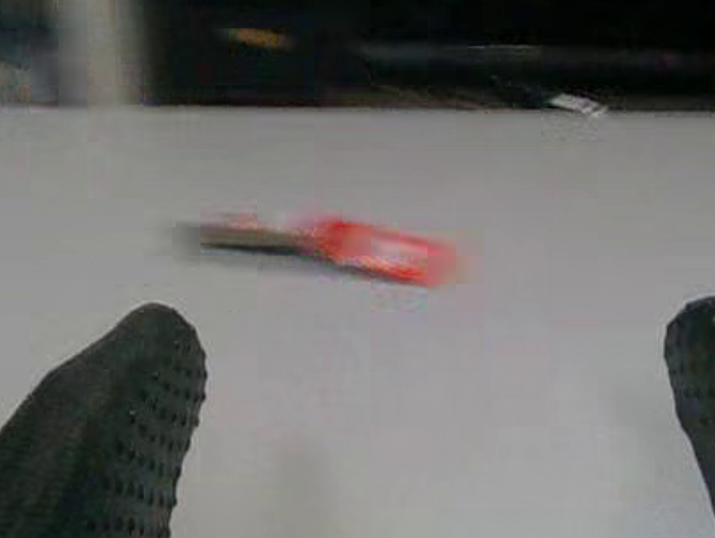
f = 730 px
Input: Given 12 centimetres, is pixel [126, 395] nearer the camera than that? Write 1 for yes and 0 for no.
Output: 1
Input: Tell me how far into the scene pixel [304, 237] sits, measured from the camera. Round it.
Output: ~43 centimetres
Input: Can you tell if pixel [320, 530] is closer to the camera than pixel [64, 489]? Write 1 for yes and 0 for no.
Output: 0
Input: Guess how far pixel [164, 537] is from the lens. Round it.
Output: ~9 centimetres
Input: From where this photo was taken, how far away is pixel [160, 318]? Round it.
Output: ~9 centimetres
Input: How far away from the viewer does pixel [84, 387] sit? Round it.
Output: ~7 centimetres
Input: Can you measure pixel [164, 537] to pixel [160, 318]? Round it.
Output: ~3 centimetres
